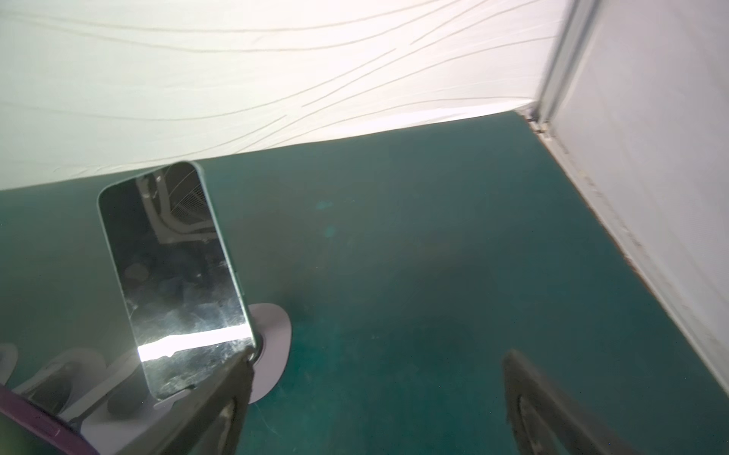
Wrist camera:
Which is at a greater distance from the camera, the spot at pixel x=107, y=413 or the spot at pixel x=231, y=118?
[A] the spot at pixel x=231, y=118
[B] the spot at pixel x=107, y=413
[A]
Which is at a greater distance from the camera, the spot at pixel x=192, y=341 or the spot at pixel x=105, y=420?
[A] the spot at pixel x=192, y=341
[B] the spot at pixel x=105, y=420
[B]
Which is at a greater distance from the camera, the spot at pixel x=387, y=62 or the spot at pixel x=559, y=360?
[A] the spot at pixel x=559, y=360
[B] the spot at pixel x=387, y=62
[B]
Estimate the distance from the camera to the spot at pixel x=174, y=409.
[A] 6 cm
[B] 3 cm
[A]
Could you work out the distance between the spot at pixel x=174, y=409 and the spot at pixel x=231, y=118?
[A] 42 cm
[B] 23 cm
[A]
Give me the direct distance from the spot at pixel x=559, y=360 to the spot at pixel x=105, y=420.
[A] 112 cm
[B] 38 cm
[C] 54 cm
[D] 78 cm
[B]
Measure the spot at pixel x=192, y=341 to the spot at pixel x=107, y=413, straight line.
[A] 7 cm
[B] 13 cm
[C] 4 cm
[B]
